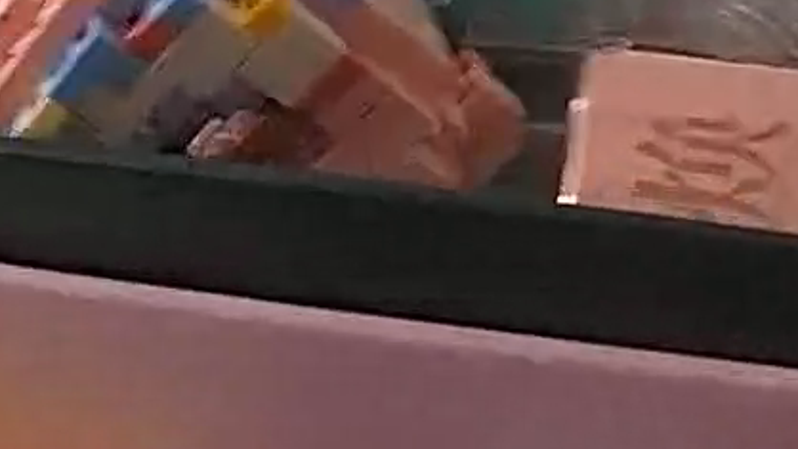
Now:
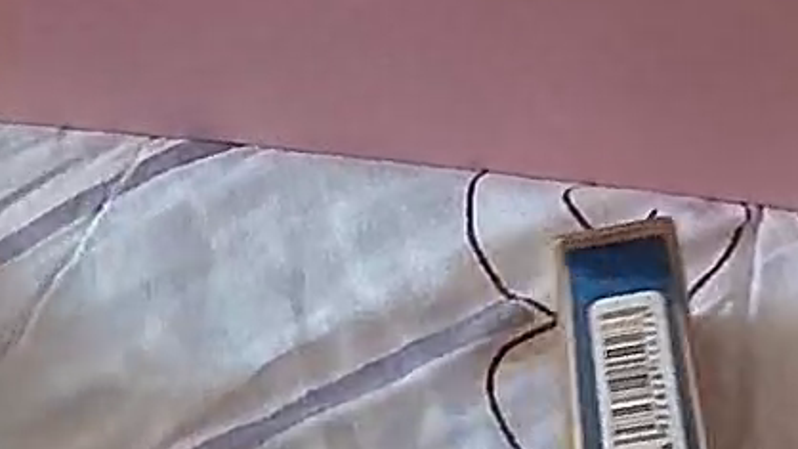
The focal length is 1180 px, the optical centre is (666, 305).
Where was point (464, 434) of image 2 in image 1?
out of view
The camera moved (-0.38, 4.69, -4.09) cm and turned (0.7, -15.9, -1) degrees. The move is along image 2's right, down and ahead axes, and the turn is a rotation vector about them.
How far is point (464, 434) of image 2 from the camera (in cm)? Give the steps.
Same point in image 1: out of view, so can't triangulate
Depth by eye ≈ 14.6 cm
